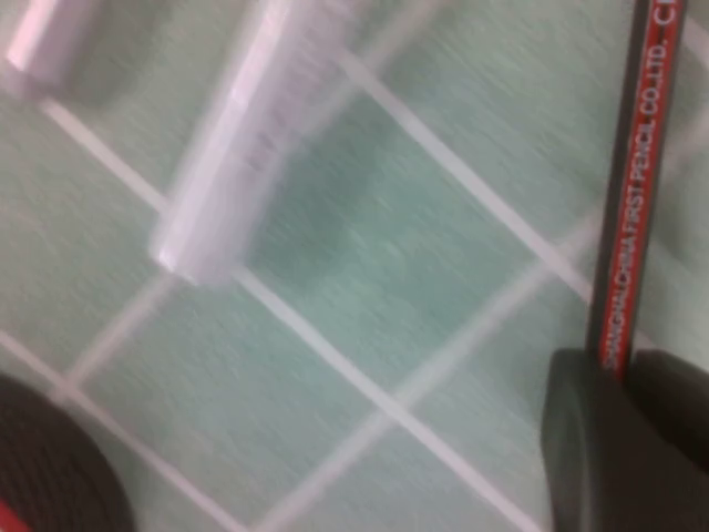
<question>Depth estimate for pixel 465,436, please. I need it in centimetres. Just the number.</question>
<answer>13.1</answer>
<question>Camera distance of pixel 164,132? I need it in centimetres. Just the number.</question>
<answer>11.7</answer>
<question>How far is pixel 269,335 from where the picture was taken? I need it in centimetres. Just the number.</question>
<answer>12.9</answer>
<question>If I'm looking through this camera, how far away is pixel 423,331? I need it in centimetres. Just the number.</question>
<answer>12.7</answer>
